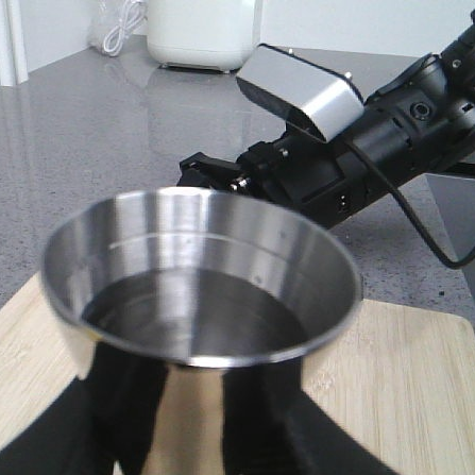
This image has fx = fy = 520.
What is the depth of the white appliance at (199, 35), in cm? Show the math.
True size ≈ 20.7 cm
Edge pixels: (148, 35), (258, 35)
Size in the image = 258 - 148 = 110 px
Distance = focal length × true size / size in the image = 520 × 20.7 / 110 = 97.9 cm
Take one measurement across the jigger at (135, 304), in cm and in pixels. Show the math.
True size ≈ 4.2 cm
Edge pixels: (46, 245), (289, 406)
Size in the image = √((289 - 46)² + (406 - 245)²) = 291 px
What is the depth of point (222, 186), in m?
0.336
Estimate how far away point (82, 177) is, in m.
0.543
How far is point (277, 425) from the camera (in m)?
0.082
